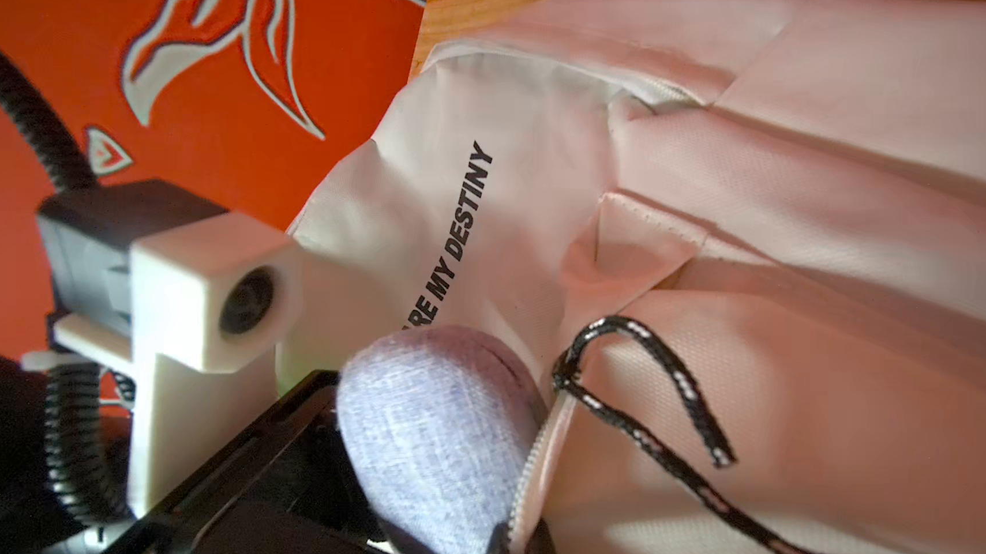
the small lavender pouch at 436,427 distance to camera = 98 mm.
the small lavender pouch at 436,427 grasp width = 54 mm.
